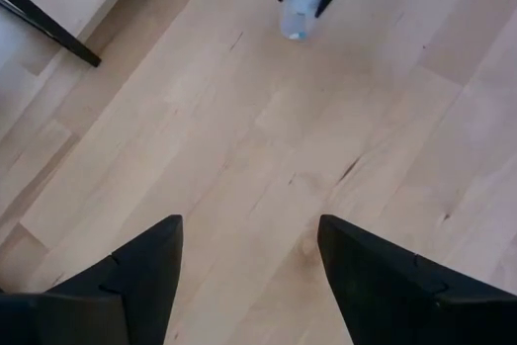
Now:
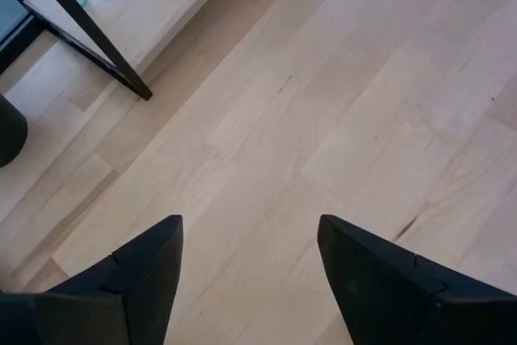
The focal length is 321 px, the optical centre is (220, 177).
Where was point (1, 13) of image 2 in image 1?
out of view
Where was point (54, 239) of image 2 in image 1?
[20, 205]
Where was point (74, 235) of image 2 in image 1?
[40, 200]
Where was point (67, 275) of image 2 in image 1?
[37, 238]
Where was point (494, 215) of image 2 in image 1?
[423, 152]
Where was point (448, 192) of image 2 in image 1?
[385, 134]
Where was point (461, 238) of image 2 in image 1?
[395, 174]
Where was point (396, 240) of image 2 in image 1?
[341, 180]
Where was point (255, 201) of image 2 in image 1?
[214, 154]
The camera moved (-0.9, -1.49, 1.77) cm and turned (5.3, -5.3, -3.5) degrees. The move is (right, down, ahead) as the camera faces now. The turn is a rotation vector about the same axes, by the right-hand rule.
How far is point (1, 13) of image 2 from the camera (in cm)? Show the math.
Match in image 1: out of view, so can't triangulate
Depth ≈ 42.9 cm
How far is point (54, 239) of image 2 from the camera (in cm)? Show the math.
Match in image 1: (20, 205)
Lens distortion: small
Without the rotation = (20, 205) rotated by (-5.3, 5.3, 3.5) degrees = (55, 222)
Parallax in y = 222 − 239 = -17 px
Pixels from centre = 222 − 177 = 45 px
Depth = (focal length × move down − pixels from centre × move ahead) / parallax = (321 × (-1.49) − 45 × 1.77) / (-17) = (-478.29 − 79.65) / (-17) = -557.94 / (-17) = 32.8 cm
